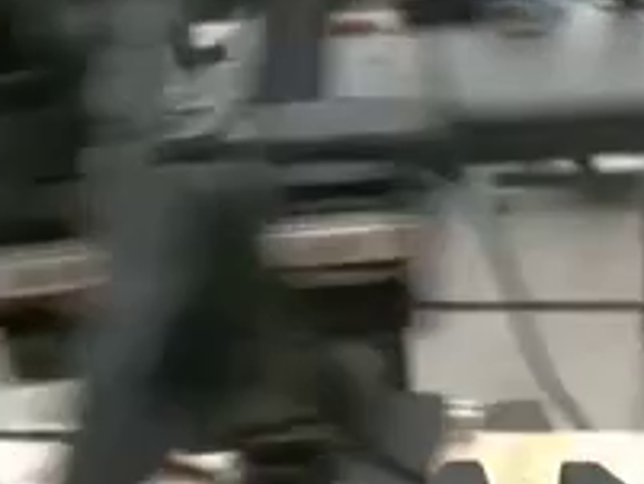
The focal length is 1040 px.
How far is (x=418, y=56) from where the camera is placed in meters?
1.13

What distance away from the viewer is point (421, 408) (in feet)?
2.08

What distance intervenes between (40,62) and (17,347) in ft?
0.21

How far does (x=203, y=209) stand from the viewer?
7.72 inches

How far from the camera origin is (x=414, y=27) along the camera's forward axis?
1.27 m

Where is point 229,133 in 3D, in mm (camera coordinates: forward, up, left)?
(209, 21, 18)

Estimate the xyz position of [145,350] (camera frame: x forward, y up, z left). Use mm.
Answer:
(184, -19, 30)

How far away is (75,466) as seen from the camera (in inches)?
6.74

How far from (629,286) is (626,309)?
152mm

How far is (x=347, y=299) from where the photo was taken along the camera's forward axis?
0.24 meters

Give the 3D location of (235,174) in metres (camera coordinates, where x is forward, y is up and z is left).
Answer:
(0.201, 0.012, 0.016)

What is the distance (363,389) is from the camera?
50.0cm

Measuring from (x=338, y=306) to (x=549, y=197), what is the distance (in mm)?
3507

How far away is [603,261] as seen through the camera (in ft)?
10.03

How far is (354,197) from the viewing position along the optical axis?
0.22 meters
